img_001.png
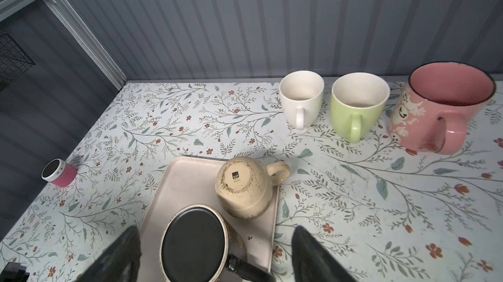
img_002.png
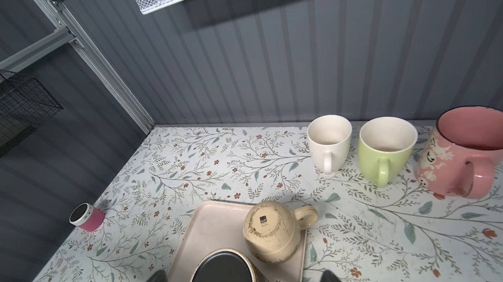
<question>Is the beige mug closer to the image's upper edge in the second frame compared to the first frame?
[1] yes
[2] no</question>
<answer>2</answer>
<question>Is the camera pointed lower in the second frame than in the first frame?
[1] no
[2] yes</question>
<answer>1</answer>
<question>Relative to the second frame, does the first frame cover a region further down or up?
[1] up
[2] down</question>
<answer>2</answer>
